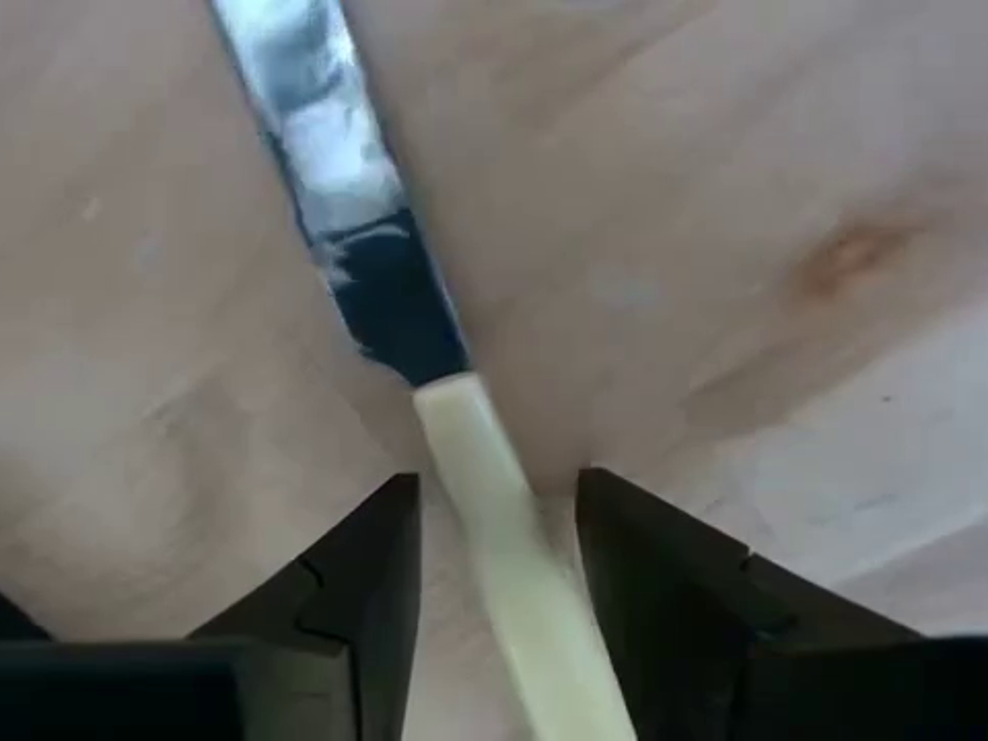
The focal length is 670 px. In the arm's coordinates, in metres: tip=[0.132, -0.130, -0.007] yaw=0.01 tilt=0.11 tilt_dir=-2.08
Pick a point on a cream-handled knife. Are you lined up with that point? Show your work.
Cream-handled knife: pixel (468, 445)
Going straight down, the gripper lands at: (492, 471)
Offset right in the picture ≈ -0.005 m
Offset up in the picture ≈ 0.005 m
Picture right, in the arm's axes = (cos(yaw), sin(yaw)) = (cos(0.01), sin(0.01)) = (1.000, 0.010)
Picture up, in the arm's axes = (-sin(yaw), cos(yaw)) = (-0.010, 1.000)
Move = offset right * picture right + offset up * picture up = -0.005 * (1.000, 0.010) + 0.005 * (-0.010, 1.000) = (-0.005, 0.005) m
Target = tip + move = (0.132, -0.130) + (-0.005, 0.005) = (0.127, -0.125) m
Length of the move = sqrt((-0.005)^2 + 0.005^2) = 0.007 m
Lined up (within 0.02 m)? 0.007 < 0.02, so yes
